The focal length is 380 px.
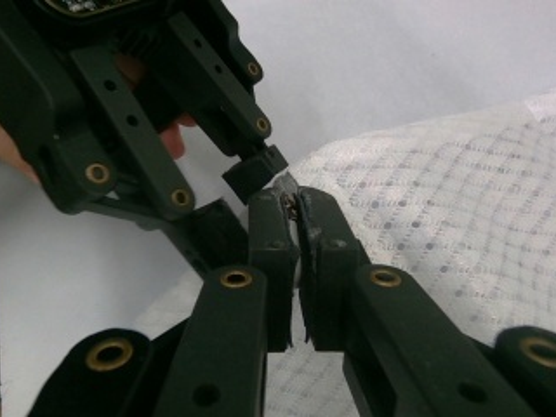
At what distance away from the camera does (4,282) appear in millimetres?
189

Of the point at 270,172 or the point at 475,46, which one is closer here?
the point at 270,172

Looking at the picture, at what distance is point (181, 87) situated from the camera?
133mm

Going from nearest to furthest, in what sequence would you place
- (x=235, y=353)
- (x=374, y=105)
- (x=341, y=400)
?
(x=235, y=353), (x=341, y=400), (x=374, y=105)

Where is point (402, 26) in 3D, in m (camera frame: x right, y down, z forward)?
(0.070, -0.102, 0.213)

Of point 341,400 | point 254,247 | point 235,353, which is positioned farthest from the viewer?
point 341,400

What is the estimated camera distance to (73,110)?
89 mm

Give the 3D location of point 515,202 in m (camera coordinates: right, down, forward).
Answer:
(0.093, -0.002, 0.149)

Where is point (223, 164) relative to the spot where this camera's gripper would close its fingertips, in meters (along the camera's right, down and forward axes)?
(-0.033, -0.029, 0.079)

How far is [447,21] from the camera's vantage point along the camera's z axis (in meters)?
0.208

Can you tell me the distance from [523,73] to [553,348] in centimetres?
16.8

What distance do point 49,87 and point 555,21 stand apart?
0.228m

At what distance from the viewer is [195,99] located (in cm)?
13.6

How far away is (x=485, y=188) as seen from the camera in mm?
153

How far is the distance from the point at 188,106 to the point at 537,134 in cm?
14.5

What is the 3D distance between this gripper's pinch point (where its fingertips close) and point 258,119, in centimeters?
4.8

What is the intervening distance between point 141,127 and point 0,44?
0.114ft

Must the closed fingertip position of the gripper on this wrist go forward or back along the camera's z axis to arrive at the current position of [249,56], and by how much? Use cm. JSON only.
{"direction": "forward", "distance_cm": 3.2}

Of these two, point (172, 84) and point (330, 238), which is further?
point (172, 84)

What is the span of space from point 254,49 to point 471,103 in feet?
0.416

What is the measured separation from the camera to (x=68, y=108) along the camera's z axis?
0.288 feet

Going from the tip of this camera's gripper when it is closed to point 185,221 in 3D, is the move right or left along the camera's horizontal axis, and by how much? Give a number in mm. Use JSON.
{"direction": "left", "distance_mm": 33}

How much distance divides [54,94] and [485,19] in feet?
0.698

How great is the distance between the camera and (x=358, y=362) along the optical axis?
7.1 centimetres

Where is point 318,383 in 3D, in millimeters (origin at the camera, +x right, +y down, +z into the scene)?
(14, 61, 132)

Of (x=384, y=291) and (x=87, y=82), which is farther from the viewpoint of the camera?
(x=87, y=82)

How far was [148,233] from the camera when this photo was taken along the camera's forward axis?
182 mm
